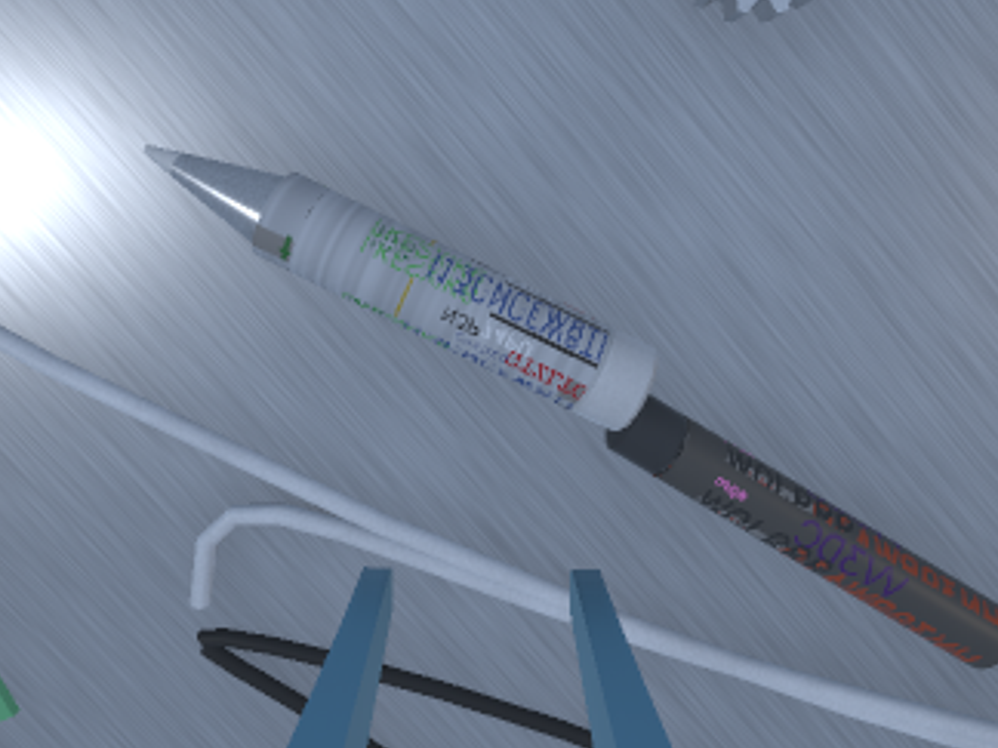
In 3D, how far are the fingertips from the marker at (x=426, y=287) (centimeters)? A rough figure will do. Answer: 6 cm
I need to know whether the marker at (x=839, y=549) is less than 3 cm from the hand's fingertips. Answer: No
